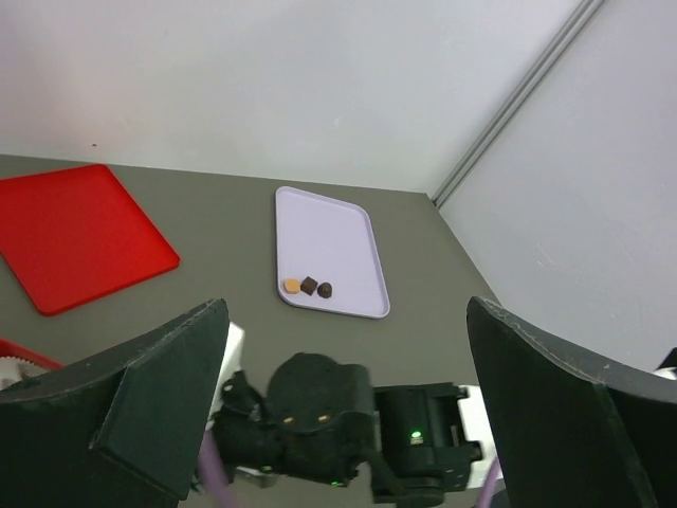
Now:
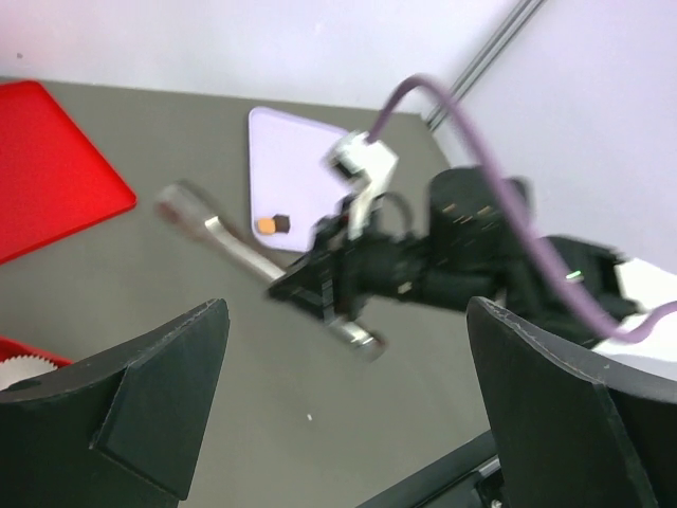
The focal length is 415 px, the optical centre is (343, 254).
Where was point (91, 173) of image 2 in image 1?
[142, 237]
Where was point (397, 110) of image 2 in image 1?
[405, 190]
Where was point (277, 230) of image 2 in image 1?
[302, 289]
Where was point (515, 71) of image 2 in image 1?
[509, 155]
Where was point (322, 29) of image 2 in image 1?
[340, 122]
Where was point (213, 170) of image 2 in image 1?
[245, 238]
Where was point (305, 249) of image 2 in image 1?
[328, 307]
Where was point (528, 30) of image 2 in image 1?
[517, 121]
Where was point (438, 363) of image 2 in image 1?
hidden
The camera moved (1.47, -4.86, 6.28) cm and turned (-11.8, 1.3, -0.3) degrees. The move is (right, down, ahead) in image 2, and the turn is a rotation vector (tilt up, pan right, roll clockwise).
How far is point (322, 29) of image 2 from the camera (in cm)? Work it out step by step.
Match in image 1: (340, 122)
Lens distortion: small
With the camera's turn undone = (340, 122) rotated by (11.8, -1.3, 0.3) degrees = (331, 20)
Shift in x = 331 - 322 = 9 px, too small to triangulate
Depth: about 72.4 cm
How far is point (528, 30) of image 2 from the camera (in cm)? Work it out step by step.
Match in image 1: (517, 121)
Lens distortion: small
With the camera's turn undone = (517, 121) rotated by (11.8, -1.3, 0.3) degrees = (523, 21)
Shift in y = 21 - 30 = -9 px, too small to triangulate
Depth: about 85.3 cm
